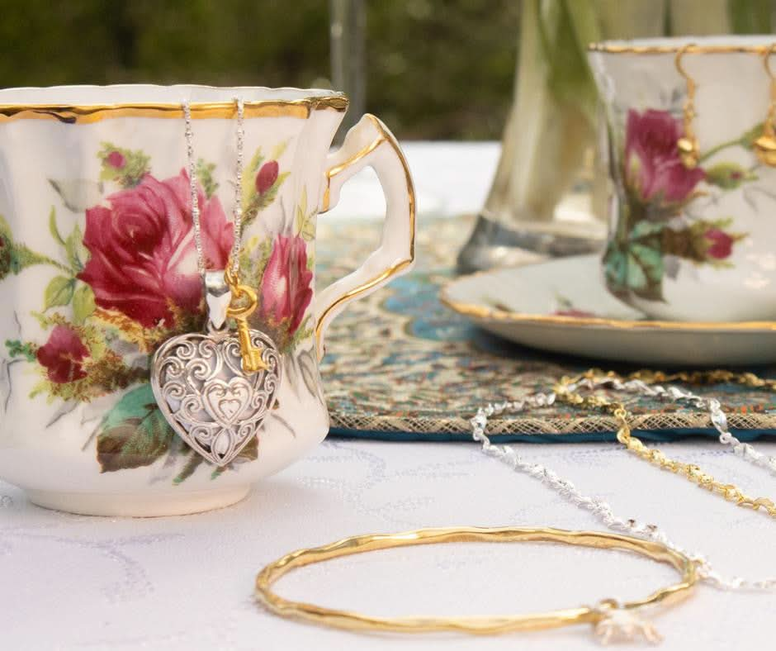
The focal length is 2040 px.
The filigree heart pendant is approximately 0.02 m in width.
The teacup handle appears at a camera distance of 0.40 m.
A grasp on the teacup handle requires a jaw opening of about 0.02 m.
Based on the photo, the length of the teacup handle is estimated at 0.05 m.
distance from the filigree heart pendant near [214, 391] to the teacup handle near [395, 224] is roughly 0.07 m
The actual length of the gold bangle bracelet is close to 0.07 m.
